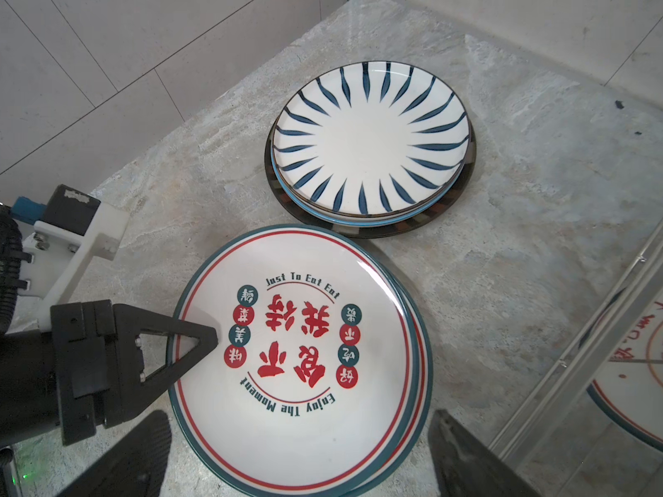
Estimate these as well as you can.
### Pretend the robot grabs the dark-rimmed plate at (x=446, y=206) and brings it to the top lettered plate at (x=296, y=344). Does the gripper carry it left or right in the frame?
Left.

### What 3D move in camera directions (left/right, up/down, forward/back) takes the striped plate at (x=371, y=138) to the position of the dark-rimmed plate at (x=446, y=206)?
Right 6.0 centimetres; down 7.9 centimetres; back 4.2 centimetres.

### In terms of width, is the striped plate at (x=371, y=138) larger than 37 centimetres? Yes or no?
No.

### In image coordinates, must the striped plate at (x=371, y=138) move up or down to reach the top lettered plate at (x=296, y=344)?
Down.

